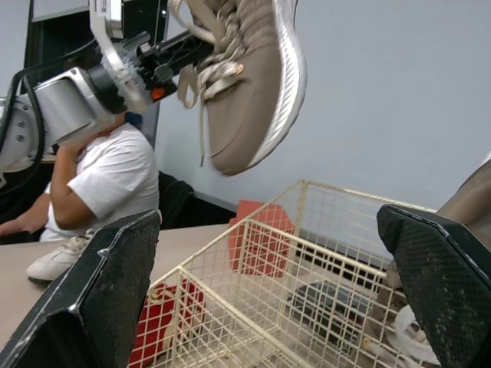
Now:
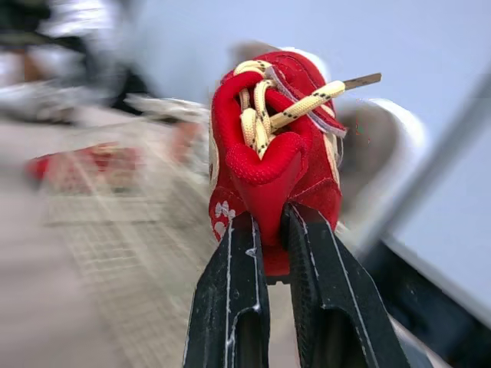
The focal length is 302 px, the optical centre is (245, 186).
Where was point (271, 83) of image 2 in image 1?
moved
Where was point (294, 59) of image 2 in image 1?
moved
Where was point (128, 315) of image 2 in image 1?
out of view
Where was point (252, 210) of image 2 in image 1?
on the gripper
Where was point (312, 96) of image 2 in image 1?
moved
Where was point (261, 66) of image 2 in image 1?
moved
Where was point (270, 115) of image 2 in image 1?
moved
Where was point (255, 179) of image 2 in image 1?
moved
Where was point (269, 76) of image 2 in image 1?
moved
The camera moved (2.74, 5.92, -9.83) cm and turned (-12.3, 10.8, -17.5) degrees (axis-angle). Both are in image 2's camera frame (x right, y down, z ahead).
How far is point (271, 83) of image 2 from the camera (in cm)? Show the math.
Match in image 1: it moved, so can't triangulate
Depth ≈ 11.3 cm
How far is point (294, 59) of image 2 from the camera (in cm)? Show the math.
Match in image 1: it moved, so can't triangulate
Depth ≈ 13.7 cm
